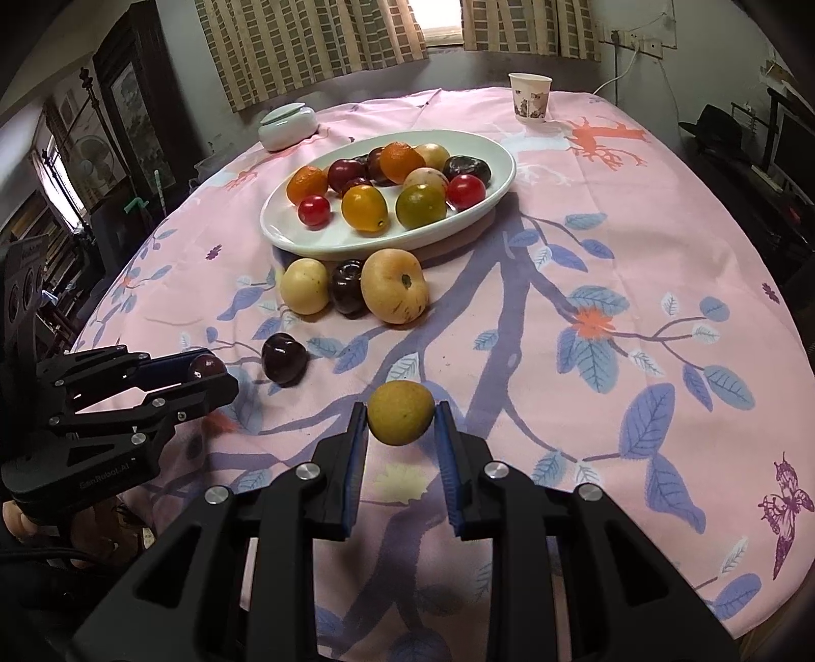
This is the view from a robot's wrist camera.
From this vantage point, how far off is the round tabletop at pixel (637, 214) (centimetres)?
The camera is 20.7 centimetres from the round tabletop at pixel (637, 214).
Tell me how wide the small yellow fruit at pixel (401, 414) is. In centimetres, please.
I'd put it at 2.5 centimetres.
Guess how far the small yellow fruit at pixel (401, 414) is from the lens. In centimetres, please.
That's 10.8 centimetres.
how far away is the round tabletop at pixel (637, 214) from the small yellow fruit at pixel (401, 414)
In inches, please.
Just about 10.6 inches.
